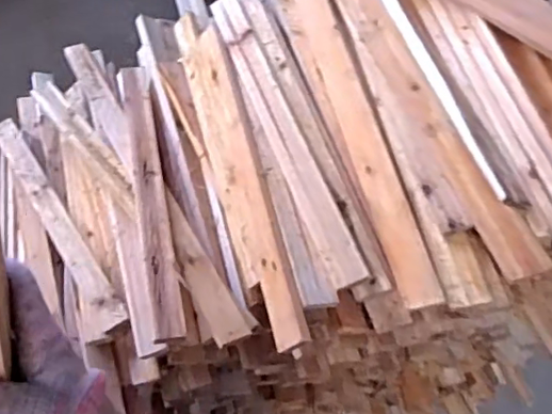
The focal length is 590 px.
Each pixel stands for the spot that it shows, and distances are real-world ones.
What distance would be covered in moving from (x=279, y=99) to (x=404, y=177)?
18.8 cm

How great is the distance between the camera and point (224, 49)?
0.88 metres

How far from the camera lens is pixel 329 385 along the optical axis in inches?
38.91

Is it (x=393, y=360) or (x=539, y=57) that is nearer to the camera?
(x=539, y=57)

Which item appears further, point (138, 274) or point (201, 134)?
point (201, 134)

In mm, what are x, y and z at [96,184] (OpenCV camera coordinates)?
(-284, -36, 896)

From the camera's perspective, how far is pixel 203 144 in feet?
2.87

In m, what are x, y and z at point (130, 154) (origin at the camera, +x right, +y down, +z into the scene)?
(-0.220, -0.079, 0.859)

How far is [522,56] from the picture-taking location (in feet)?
2.65

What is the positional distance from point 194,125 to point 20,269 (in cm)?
59.2

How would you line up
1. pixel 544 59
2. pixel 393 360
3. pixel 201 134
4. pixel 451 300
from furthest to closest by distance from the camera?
pixel 393 360 > pixel 201 134 > pixel 544 59 > pixel 451 300

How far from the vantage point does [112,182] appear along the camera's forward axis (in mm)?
861

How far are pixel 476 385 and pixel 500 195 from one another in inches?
30.21

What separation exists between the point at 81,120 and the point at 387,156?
0.47 metres

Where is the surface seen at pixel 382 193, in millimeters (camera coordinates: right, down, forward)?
(114, -17, 771)

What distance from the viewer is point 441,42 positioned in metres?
0.82

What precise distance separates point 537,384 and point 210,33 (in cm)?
181.3

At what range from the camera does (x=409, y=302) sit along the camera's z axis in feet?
2.39

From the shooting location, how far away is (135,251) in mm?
791

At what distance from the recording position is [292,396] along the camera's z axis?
0.99 m

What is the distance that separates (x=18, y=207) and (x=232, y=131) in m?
0.39

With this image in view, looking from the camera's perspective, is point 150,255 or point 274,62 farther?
point 274,62

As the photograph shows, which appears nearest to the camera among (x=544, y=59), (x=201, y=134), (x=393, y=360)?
(x=544, y=59)
